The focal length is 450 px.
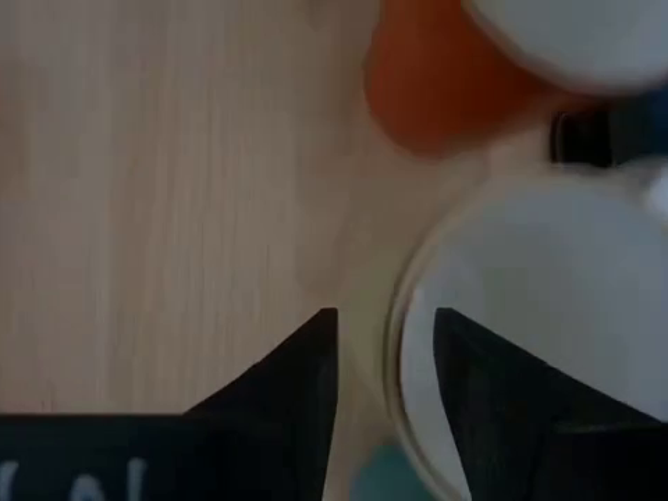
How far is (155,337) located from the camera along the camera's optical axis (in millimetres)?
214

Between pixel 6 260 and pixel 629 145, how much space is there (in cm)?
35.3

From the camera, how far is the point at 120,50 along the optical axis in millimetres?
215

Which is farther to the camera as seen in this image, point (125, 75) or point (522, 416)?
point (125, 75)

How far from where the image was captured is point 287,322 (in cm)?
22.5

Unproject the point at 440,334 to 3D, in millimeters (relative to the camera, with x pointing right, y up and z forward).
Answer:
(24, -19, 100)

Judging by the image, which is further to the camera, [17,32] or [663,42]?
[17,32]

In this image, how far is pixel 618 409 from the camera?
0.060 m

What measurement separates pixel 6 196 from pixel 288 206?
15.1 cm

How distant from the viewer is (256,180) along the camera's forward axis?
8.81 inches

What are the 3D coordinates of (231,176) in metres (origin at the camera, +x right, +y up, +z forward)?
(-0.049, 0.036, 0.222)

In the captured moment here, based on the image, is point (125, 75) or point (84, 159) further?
point (84, 159)

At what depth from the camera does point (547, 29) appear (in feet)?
0.390

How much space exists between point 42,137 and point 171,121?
0.276 feet

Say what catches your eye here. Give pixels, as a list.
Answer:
- white mug (558, 320)

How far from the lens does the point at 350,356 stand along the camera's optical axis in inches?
9.04

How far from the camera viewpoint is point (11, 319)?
0.240m
